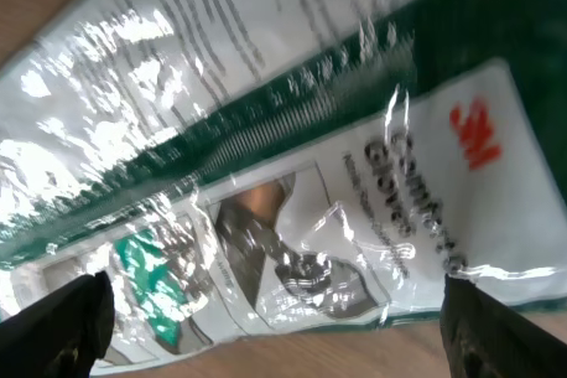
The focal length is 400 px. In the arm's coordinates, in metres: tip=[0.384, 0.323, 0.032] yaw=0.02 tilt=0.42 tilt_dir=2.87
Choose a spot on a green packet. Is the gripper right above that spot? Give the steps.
Green packet: at (261, 166)
Spot straight below the gripper: (314, 230)
Offset right in the image: about -0.019 m
Offset up in the image: about 0.018 m
Image right, in the arm's axes = (cos(yaw), sin(yaw)) = (cos(0.02), sin(0.02)) = (1.000, 0.020)
Image up, in the arm's axes = (-sin(yaw), cos(yaw)) = (-0.020, 1.000)
Move = offset right * image right + offset up * image up = -0.019 * (1.000, 0.020) + 0.018 * (-0.020, 1.000) = (-0.019, 0.018) m
Target = tip + move = (0.384, 0.323) + (-0.019, 0.018) = (0.365, 0.341) m
Length of the move = sqrt((-0.019)^2 + 0.018^2) = 0.026 m
Lined up (within 0.02 m)? 0.026 >= 0.02, so no
